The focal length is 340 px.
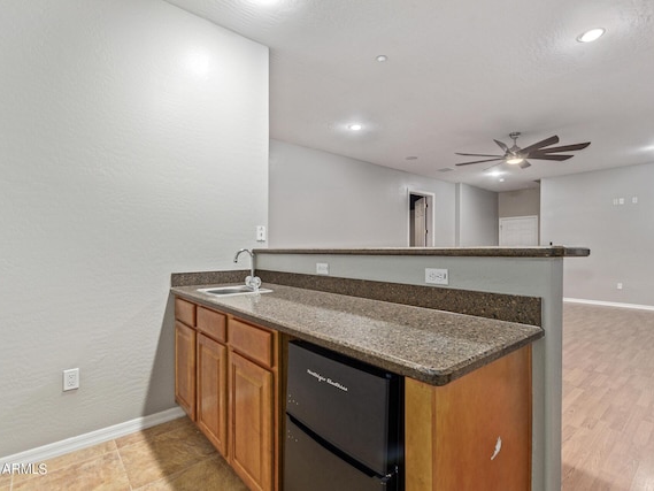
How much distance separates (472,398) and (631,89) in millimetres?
4062

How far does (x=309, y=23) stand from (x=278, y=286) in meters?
1.90

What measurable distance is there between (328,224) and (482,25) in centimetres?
360

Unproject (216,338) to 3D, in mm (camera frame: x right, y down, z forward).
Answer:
(-559, 472, 1739)

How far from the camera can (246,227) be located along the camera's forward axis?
104 inches

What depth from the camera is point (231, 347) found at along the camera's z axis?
1.61 m

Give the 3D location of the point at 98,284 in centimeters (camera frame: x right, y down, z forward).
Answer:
(-134, 23, 202)

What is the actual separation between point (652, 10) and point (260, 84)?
110 inches

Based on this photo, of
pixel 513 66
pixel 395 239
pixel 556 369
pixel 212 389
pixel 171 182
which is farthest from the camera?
pixel 395 239

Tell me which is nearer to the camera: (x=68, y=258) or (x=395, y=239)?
(x=68, y=258)

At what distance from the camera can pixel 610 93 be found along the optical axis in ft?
11.3

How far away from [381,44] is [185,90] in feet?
5.04

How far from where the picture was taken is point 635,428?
2.11 m

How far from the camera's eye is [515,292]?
1261 mm

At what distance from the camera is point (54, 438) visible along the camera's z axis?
1.91 metres

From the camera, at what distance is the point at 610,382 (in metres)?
2.81

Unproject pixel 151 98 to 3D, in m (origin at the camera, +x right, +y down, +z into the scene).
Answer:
(-1.12, -0.94, 2.20)

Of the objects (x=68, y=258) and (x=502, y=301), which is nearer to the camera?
(x=502, y=301)

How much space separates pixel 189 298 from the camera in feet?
6.64

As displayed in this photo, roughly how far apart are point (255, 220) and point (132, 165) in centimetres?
90

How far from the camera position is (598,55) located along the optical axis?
2.78 metres

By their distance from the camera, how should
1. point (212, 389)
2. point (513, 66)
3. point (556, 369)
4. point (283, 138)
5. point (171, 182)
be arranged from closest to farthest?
1. point (556, 369)
2. point (212, 389)
3. point (171, 182)
4. point (513, 66)
5. point (283, 138)

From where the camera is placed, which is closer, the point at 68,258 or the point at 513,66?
the point at 68,258
